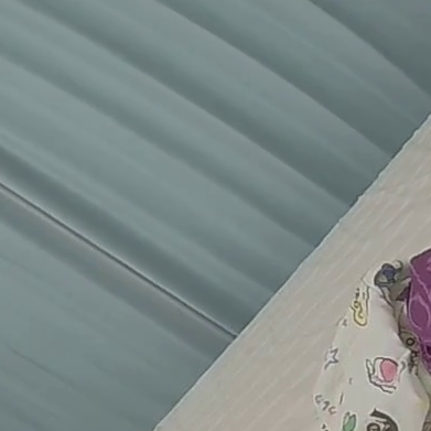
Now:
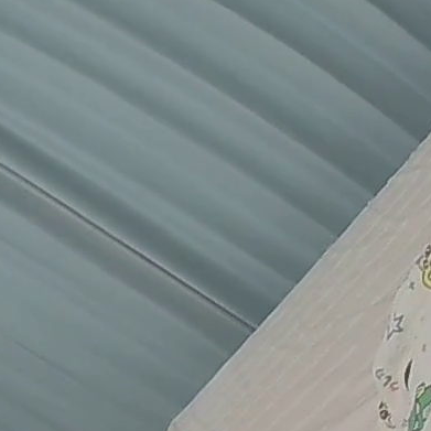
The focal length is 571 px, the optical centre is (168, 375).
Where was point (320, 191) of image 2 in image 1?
[299, 206]
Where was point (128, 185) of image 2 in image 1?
[113, 199]
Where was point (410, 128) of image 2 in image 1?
[384, 146]
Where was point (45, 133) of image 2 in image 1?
[33, 149]
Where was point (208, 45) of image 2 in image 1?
[188, 65]
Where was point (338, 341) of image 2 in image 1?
[302, 357]
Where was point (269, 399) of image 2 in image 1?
[240, 410]
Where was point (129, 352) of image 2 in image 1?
[116, 358]
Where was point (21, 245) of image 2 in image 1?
[11, 255]
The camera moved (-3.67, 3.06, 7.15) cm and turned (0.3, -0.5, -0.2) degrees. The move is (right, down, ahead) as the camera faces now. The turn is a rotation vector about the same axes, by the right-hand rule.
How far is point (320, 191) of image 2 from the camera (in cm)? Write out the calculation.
Match in image 1: (299, 206)
Lens distortion: too large to triangulate
Depth by eye ≈ 157.8 cm
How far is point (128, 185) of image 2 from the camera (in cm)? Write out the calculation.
Match in image 1: (113, 199)
Lens distortion: too large to triangulate
Depth by eye ≈ 172.9 cm
